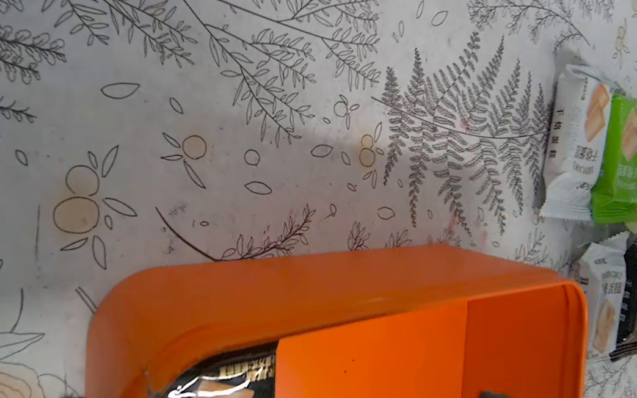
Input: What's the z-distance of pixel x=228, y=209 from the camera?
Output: About 0.150 m.
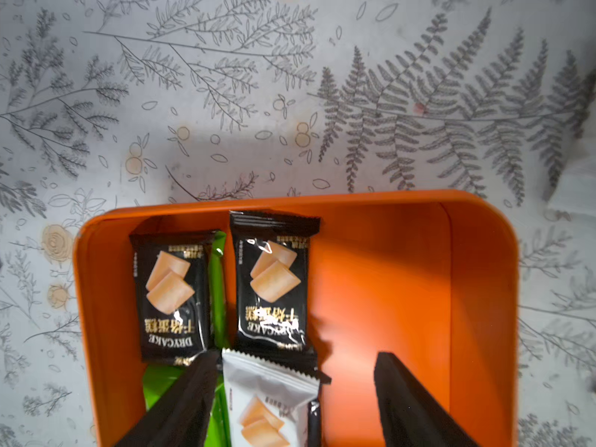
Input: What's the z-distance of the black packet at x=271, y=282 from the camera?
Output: About 0.141 m.
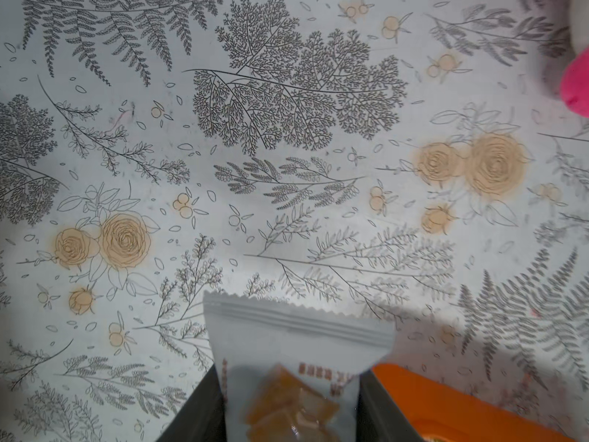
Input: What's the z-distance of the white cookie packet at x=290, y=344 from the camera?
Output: About 0.069 m.
